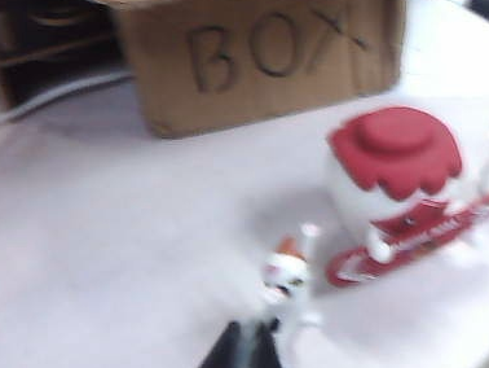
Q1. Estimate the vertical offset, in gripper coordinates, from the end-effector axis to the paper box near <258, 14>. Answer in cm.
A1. 5.2 cm down

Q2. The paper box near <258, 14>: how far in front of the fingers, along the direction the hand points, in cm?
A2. Approx. 29.4 cm

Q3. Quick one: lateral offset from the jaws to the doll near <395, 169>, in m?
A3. 0.047 m to the right

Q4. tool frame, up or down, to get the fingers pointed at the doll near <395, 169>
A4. Down

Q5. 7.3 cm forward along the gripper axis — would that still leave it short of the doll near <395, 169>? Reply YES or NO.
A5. YES

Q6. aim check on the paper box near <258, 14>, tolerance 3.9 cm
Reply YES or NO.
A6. NO

